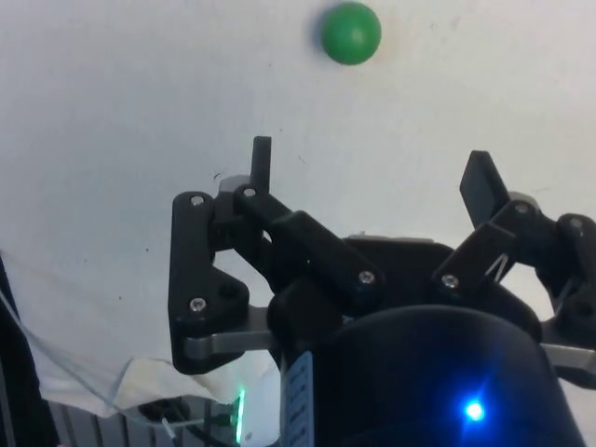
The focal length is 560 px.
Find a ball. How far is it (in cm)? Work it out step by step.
Pixel: (350, 32)
Edge pixels: (321, 47), (378, 19)
Size in pixels = √((378 − 321)² + (47 − 19)²) = 64 px
Real size ≈ 4.4 cm
Distance from the camera = focal length × real size ÷ size in pixels = 560 × 4.4 ÷ 64 = 38.5 cm
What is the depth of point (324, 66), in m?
0.455
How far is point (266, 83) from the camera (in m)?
0.467
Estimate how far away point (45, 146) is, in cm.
51.3
